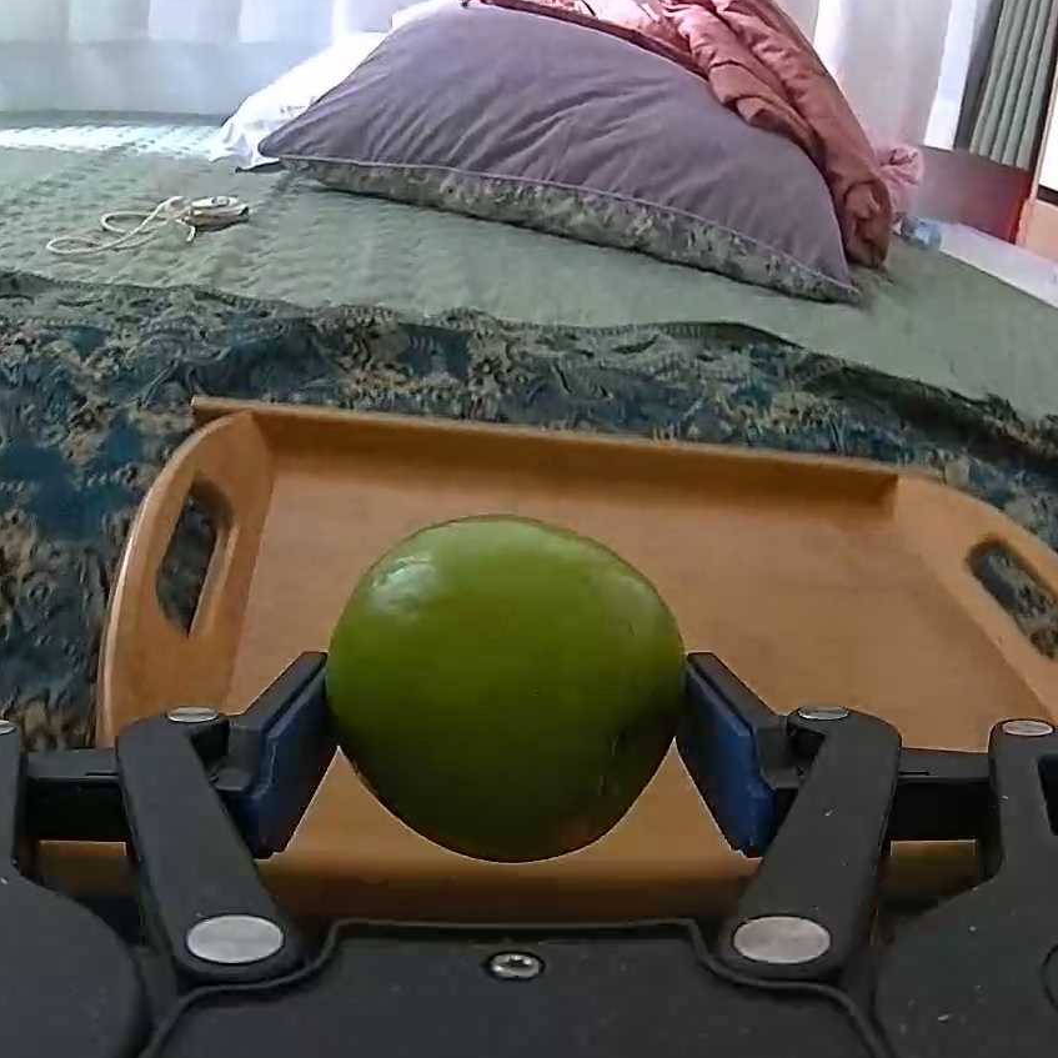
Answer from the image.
If this photo were flipped top to bottom, which half would the part of the wooden tray located at [827, 578] appear in, left or right?
A) left B) right
Answer: B
If this photo were printed across a two-page spread, which page would the wooden tray located at [827, 578] be on, left or right?
A) right B) left
Answer: A
